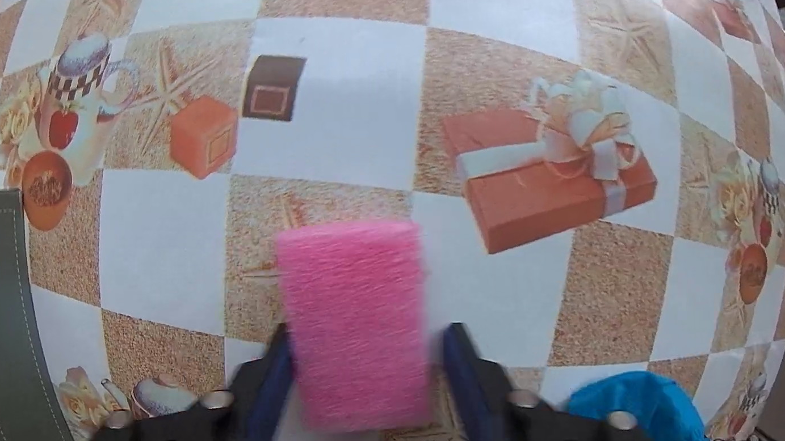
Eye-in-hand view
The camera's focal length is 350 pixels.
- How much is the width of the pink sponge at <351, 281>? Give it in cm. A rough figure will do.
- approx. 4 cm
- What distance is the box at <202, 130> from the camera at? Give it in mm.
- approx. 116 mm
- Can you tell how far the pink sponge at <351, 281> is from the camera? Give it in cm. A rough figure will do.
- approx. 10 cm
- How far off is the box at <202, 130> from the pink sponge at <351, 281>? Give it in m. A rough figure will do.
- approx. 0.08 m
